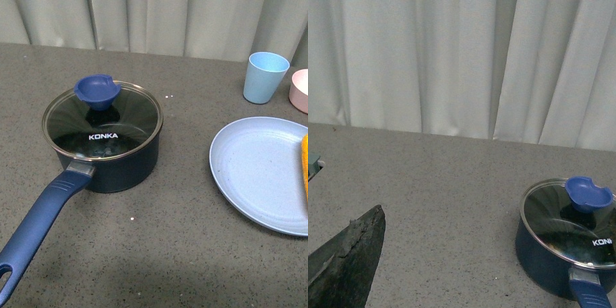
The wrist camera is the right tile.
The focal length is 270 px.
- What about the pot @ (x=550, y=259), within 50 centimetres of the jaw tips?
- Yes.
